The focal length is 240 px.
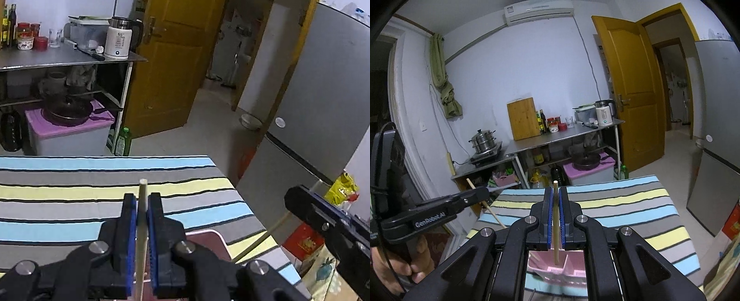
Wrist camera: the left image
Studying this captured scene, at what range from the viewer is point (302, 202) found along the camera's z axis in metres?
0.15

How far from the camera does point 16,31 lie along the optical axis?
0.99 m

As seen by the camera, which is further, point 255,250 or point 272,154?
point 272,154

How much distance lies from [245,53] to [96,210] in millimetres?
4029

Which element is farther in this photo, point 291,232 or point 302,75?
point 291,232

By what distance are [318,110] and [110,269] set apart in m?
1.22

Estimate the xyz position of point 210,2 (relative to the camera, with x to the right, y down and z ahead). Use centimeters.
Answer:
(24.8, -115.8, 163.4)

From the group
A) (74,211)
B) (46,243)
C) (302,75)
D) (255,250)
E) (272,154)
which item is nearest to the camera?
(46,243)

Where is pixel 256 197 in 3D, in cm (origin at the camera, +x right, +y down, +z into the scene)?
(43.8, 27.8, 137.3)

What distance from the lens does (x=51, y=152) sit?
121.8 cm

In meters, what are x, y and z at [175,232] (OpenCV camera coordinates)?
(-0.003, 0.033, 0.093)

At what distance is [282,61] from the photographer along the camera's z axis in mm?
2601

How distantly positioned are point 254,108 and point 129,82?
2108 mm

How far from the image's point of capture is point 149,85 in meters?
1.69

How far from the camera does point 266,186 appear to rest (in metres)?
1.31

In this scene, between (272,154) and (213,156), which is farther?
(213,156)

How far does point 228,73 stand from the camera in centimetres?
392.0

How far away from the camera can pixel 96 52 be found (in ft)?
4.01

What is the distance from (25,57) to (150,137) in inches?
49.18

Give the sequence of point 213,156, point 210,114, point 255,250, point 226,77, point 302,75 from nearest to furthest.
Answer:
1. point 255,250
2. point 302,75
3. point 213,156
4. point 210,114
5. point 226,77

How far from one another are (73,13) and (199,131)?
5.287ft

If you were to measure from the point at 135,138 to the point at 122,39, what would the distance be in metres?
0.91

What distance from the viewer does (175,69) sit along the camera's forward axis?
1804 millimetres
